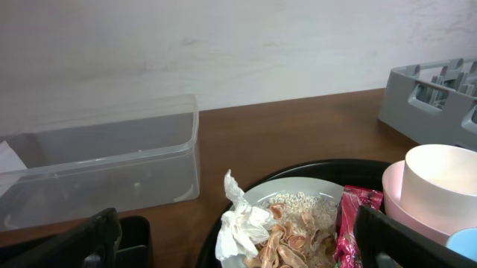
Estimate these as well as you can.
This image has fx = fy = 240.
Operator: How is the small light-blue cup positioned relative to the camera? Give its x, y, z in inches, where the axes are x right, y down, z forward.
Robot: (6.2, 3.0, 6.7)
